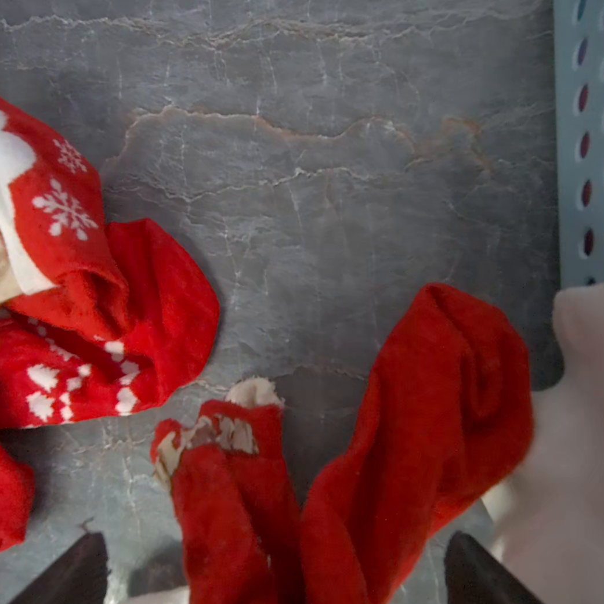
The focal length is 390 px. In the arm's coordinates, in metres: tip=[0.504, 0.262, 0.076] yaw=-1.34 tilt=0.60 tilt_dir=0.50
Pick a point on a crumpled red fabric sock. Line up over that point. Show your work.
Crumpled red fabric sock: pixel (374, 458)
Spot straight below the gripper: (274, 559)
Offset right in the image ≈ 0.026 m
Offset up in the image ≈ 0.020 m
Image right, in the arm's axes = (cos(yaw), sin(yaw)) = (cos(-1.34), sin(-1.34)) = (0.229, -0.973)
Image up, in the arm's axes = (-sin(yaw), cos(yaw)) = (0.973, 0.229)
Move = offset right × image right + offset up × image up = 0.026 × (0.229, -0.973) + 0.020 × (0.973, 0.229) = (0.025, -0.021) m
New position = tip + move = (0.504, 0.262) + (0.025, -0.021) = (0.529, 0.241) m
Length of the move = √(0.025² + (-0.021)²) = 0.033 m
Lined up before moving (within 0.02 m)? 0.033 ≥ 0.02, so no
